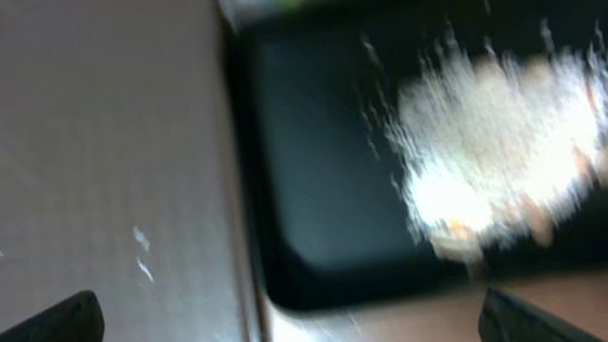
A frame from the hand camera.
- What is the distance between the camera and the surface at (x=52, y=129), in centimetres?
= 28.3
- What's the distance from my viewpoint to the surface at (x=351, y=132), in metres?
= 0.259
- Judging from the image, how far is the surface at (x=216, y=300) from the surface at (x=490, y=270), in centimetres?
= 17.9
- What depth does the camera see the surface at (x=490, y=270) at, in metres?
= 0.238
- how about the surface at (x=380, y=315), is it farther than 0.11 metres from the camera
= Yes
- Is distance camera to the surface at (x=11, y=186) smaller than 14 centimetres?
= No
